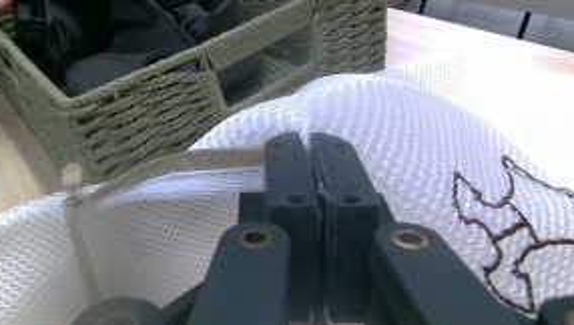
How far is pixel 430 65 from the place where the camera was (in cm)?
37.9

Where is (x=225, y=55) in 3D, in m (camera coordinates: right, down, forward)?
(-0.038, -0.066, 0.264)

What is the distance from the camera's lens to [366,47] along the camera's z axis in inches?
14.15

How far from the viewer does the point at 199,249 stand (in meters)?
0.14

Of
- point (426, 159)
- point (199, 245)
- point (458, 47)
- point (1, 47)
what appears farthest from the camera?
point (458, 47)

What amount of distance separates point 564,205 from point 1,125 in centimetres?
50.0

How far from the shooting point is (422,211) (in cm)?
14.5

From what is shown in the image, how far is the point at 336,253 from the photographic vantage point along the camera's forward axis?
0.08 m

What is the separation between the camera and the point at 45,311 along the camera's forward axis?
0.465ft

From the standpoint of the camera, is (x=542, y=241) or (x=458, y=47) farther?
(x=458, y=47)

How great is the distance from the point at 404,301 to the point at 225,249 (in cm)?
2.7

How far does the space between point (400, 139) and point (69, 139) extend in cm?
18.3

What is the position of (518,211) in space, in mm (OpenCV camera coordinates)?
(84, 18, 162)

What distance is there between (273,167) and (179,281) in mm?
65

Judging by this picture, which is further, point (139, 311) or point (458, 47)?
point (458, 47)

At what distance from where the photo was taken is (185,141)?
10.84 inches

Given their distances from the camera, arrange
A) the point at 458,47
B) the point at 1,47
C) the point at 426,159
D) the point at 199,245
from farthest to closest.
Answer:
the point at 458,47 > the point at 1,47 > the point at 426,159 > the point at 199,245

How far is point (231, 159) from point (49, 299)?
0.08 meters

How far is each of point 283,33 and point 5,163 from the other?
29.4 cm

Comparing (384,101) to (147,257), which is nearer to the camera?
(147,257)

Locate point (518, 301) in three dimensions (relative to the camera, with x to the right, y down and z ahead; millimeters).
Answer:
(71, 43, 138)

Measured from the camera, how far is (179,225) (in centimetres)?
13.7

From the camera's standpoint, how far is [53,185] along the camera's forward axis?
355 millimetres
